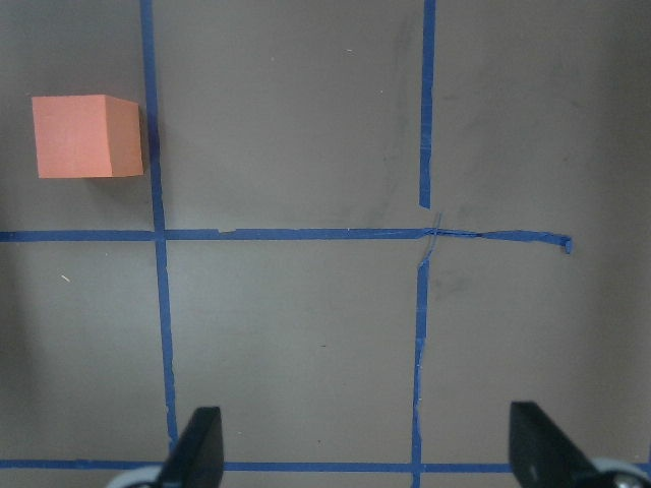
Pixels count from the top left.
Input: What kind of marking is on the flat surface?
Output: A rough grid of blue tape lines
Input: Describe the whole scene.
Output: A flat grey surface is marked with strips of blue tape that cross each other. An orange block sits near the upper left, next to one of the strips. Two dark gripper fingers reach in from the bottom edge.
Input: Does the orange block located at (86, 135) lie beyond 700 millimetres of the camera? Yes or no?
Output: no
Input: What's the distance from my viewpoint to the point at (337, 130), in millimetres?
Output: around 424 millimetres
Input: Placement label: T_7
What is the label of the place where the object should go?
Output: T_7
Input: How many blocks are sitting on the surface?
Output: There is one block on the surface.
